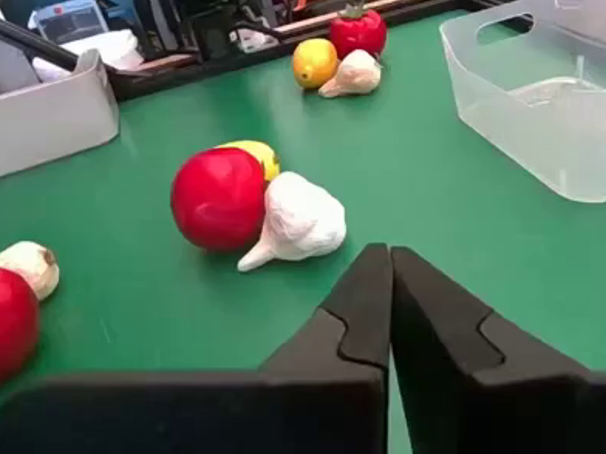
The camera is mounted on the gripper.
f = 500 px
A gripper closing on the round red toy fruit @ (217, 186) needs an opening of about 5.7 cm.
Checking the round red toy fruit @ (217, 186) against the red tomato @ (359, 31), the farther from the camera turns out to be the red tomato.
